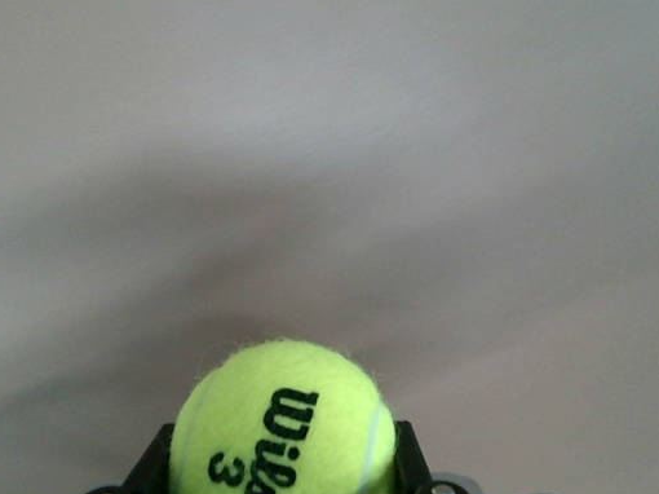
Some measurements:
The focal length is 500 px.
> Estimate, in the real 3D scene, the distance from pixel (x=184, y=217) to pixel (x=358, y=336).
Around 4 inches.
> Along the viewing direction, how far away is pixel (x=482, y=314)?
I'd estimate 10 inches.
> Looking at this photo, is pixel (x=385, y=326) farther from the camera than pixel (x=256, y=424)? (Y/N)
Y
> If I'm looking through this camera, how far away is pixel (x=549, y=418)?
It's 10 inches away.
> Between pixel (x=246, y=352) and pixel (x=358, y=336), which is nearer the lens?
Closer: pixel (x=246, y=352)
> Estimate depth: pixel (x=184, y=217).
Roughly 9 inches.
> how far is pixel (x=385, y=326) from pixel (x=256, y=424) in real life
~5 inches
